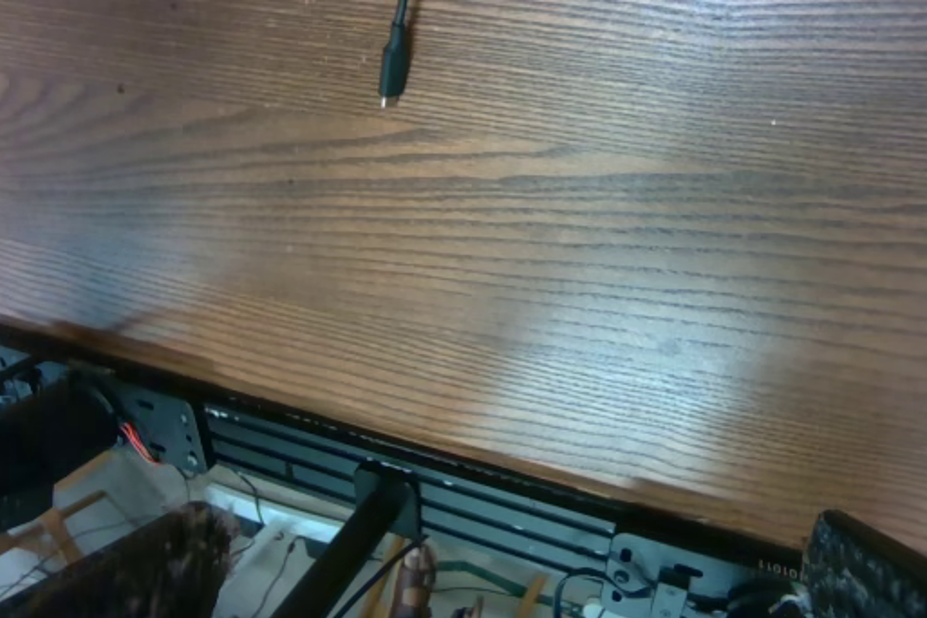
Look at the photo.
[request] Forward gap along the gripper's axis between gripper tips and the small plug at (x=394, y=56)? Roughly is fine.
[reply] 23 centimeters
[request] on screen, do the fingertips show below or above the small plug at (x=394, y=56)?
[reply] below
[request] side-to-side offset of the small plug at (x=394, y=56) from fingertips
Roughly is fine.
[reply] left by 6 centimeters
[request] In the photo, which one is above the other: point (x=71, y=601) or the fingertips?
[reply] the fingertips
